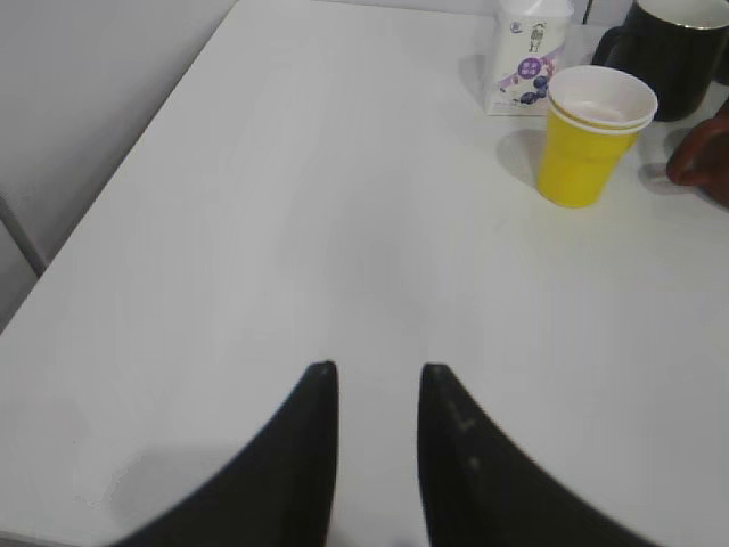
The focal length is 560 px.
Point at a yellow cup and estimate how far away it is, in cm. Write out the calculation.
Position in the image: (583, 150)
Endpoints: (575, 206), (603, 97)
Size in pixels = sqrt((603 - 575)^2 + (206 - 97)^2) = 113 px
Actual size: about 8.1 cm
Distance = focal length * actual size / size in pixels = 560 * 8.1 / 113 = 40.1 cm
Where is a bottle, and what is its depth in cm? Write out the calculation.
Position in the image: (530, 37)
Endpoints: (493, 50), (560, 63)
Size in pixels = sqrt((560 - 493)^2 + (63 - 50)^2) = 68 px
Actual size: about 5.7 cm
Distance = focal length * actual size / size in pixels = 560 * 5.7 / 68 = 46.9 cm
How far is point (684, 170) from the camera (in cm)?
41.3
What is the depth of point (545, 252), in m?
0.394
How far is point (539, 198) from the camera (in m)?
0.433
